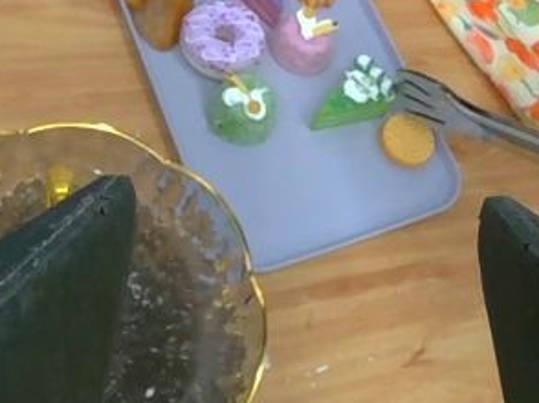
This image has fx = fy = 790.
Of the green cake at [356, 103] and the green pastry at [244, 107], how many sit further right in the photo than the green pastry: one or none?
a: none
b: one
b
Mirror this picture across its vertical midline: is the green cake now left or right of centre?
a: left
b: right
a
